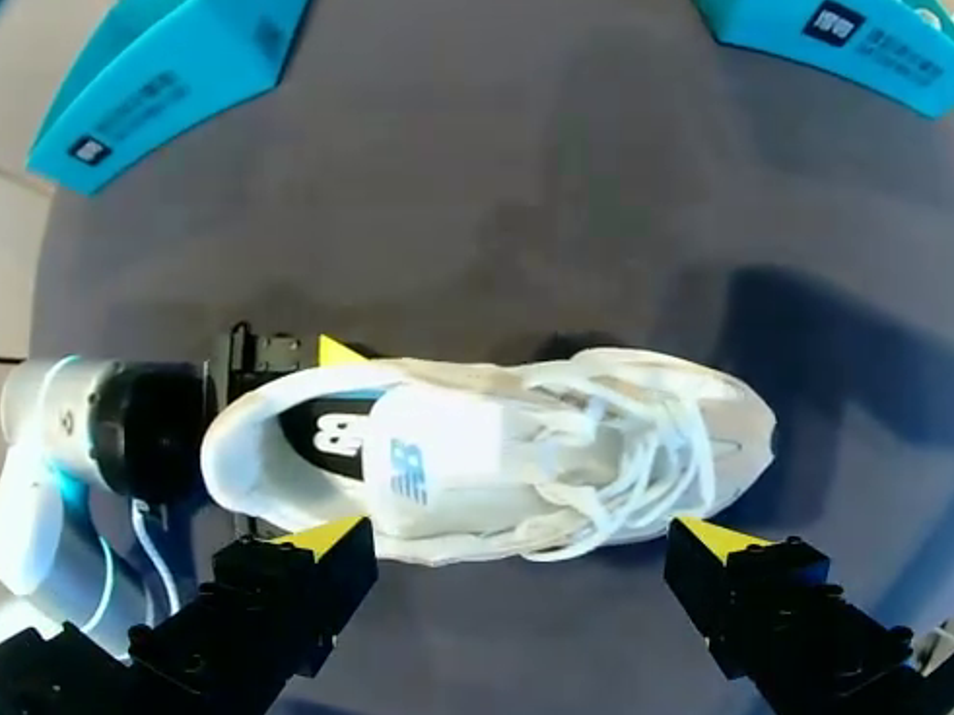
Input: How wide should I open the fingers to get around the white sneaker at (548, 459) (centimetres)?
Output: Around 7.7 centimetres, I'd say.
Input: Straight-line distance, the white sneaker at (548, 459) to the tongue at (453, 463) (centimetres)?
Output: Approximately 3.8 centimetres.
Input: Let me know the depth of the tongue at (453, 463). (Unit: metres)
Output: Roughly 0.152 metres from the viewpoint.
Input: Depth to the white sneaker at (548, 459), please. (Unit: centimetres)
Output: Looks like 16.2 centimetres.
